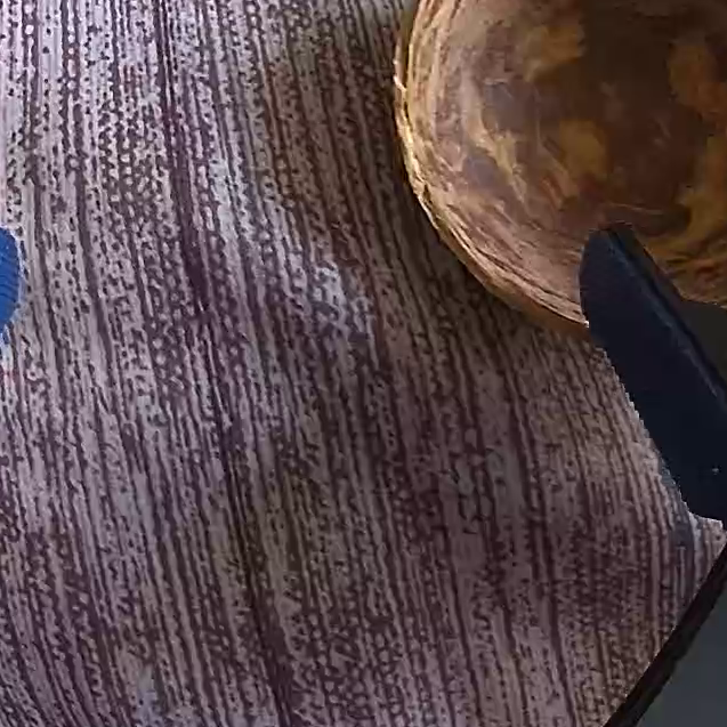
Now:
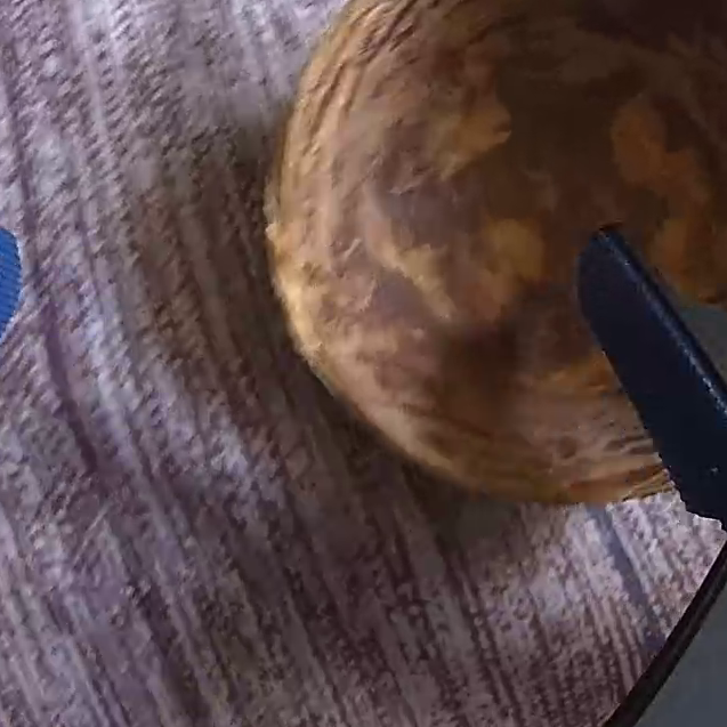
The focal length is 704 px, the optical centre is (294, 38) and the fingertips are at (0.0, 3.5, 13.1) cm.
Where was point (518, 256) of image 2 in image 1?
[583, 155]
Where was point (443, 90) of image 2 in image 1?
[534, 5]
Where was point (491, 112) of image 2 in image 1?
[572, 30]
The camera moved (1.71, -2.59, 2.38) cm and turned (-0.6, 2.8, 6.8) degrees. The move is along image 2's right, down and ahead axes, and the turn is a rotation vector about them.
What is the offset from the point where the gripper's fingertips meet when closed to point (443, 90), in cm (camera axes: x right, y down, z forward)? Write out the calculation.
Same point in image 1: (534, 5)
Lens distortion: small
With the camera's turn undone = (534, 5) rotated by (0.6, -2.8, -6.8) degrees = (491, -28)
Disparity in y = -28 - 90 = -118 px
Pixels from centre = -28 - 38 = -66 px
Depth = (focal length * move down - pixels from centre * move ahead) / disparity = (704 * (-2.59) - (-66) * 2.38) / (-118) = (-1823.36 - (-157.08)) / (-118) = -1666.28 / (-118) = 14.1 cm
Right of the camera = (x - centre x) * depth / focal length = (443 - 294) * 14.1 / 704 = 3.0 cm
Down from the camera = (y - centre y) * depth / focal length = (90 - 38) * 14.1 / 704 = 1.0 cm
From the fingertips = (right, down, depth) - fingertips = (3.0, 1.0, 14.1) - (0.0, 3.5, 13.1) = (3.0, -2.5, 1.0) cm
Between the fingers? no
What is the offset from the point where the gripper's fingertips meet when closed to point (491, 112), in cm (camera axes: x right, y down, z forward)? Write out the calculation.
Same point in image 1: (572, 30)
Lens distortion: large, but it mostly cancels out here
With the camera's turn undone = (572, 30) rotated by (0.6, -2.8, -6.8) degrees = (530, -7)
Disparity in y = -7 - 112 = -119 px
Pixels from centre = -7 - 38 = -45 px
Depth = (focal length * move down - pixels from centre * move ahead) / disparity = (704 * (-2.59) - (-45) * 2.38) / (-119) = (-1823.36 - (-107.1)) / (-119) = -1716.26 / (-119) = 14.4 cm
Right of the camera = (x - centre x) * depth / focal length = (491 - 294) * 14.4 / 704 = 4.0 cm
Down from the camera = (y - centre y) * depth / focal length = (112 - 38) * 14.4 / 704 = 1.5 cm
From the fingertips = (right, down, depth) - fingertips = (4.0, 1.5, 14.4) - (0.0, 3.5, 13.1) = (4.0, -2.0, 1.3) cm
Between the fingers? no
